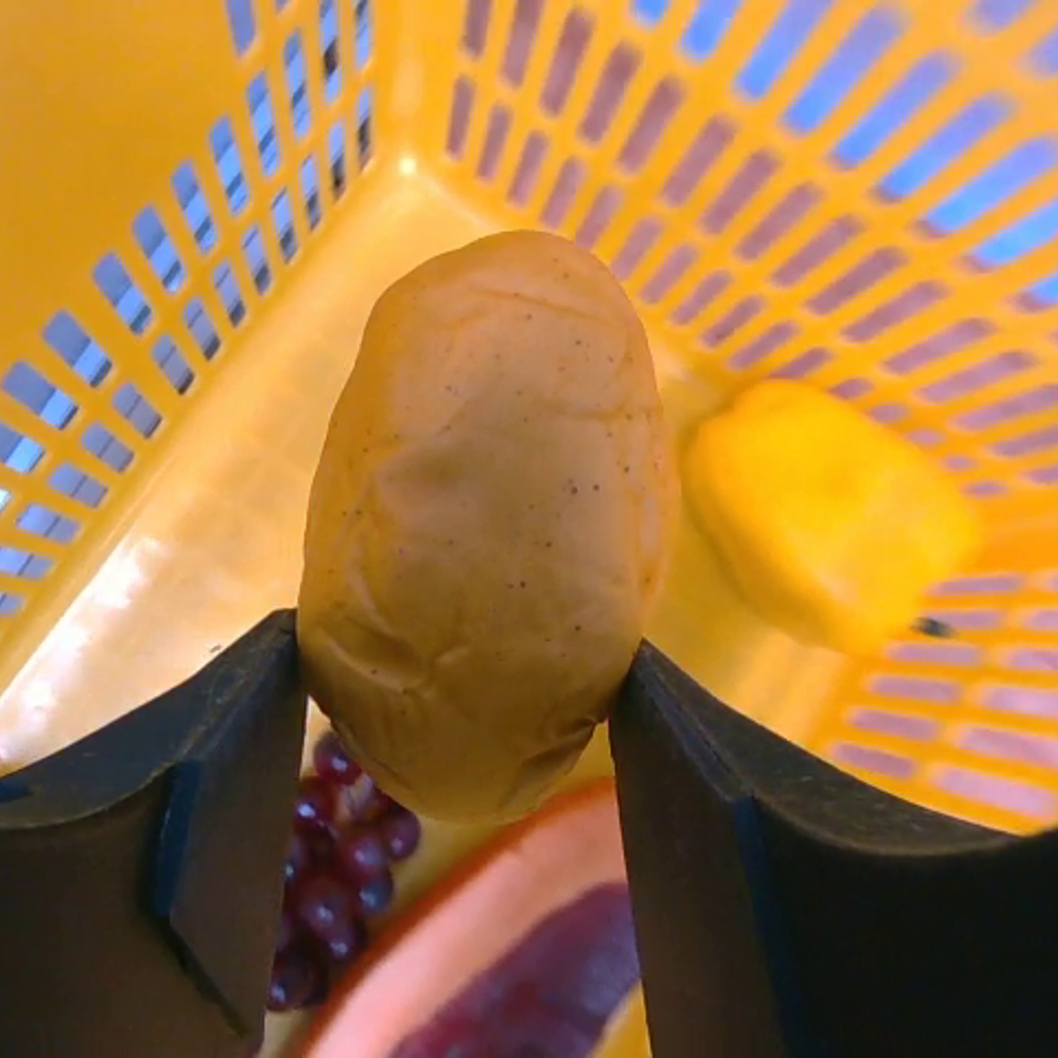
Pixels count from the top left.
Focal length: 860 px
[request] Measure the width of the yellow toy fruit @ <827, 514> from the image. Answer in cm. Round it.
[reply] 9 centimeters
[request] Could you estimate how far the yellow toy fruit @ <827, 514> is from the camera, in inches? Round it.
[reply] 10 inches
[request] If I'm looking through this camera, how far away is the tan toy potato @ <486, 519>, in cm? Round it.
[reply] 12 centimeters
